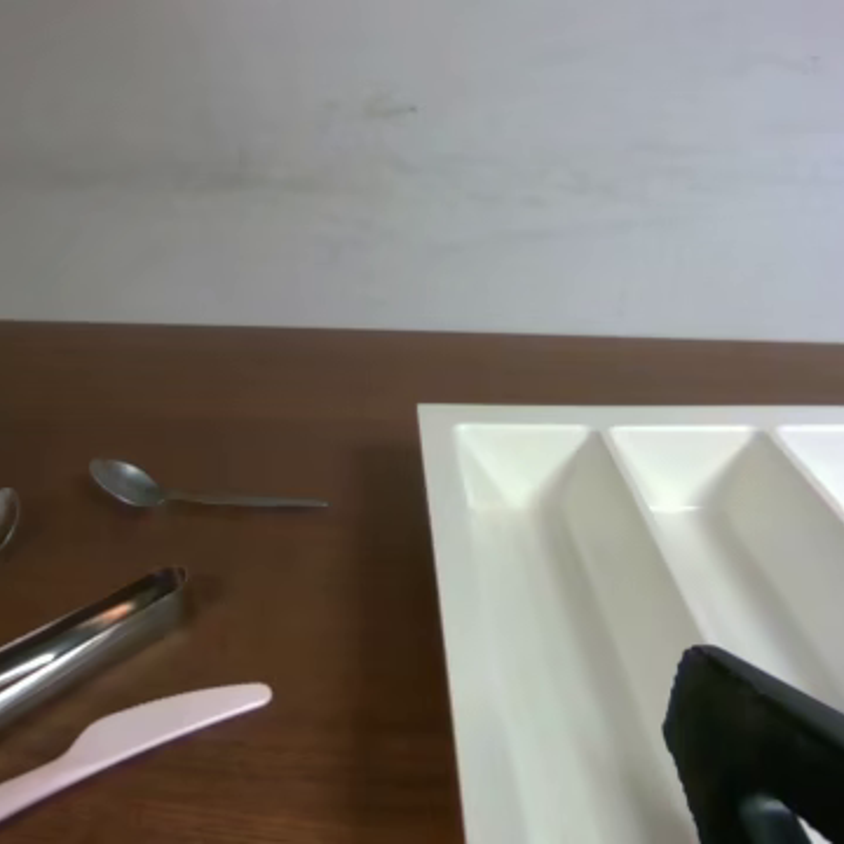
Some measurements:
Prompt: Do you need to move left to be aligned with the spoon @ (118, 477)?
Response: yep

Prompt: From the wrist cam's point of view, where is the pale utensil @ (165, 718) relative to the gripper's aim, horizontally and vertically, in inches? No need to be exact.
Response: 2 in to the left and 6 in down.

Prompt: What distance is the spoon @ (118, 477) from the camera at, in inches? No need to be exact.
Response: Roughly 17 in from the viewpoint.

Prompt: How far ahead of your fingertips is the pale utensil @ (165, 718), counting only the way the gripper faces, in inches? No need to be exact.
Response: Looks like 6 in.

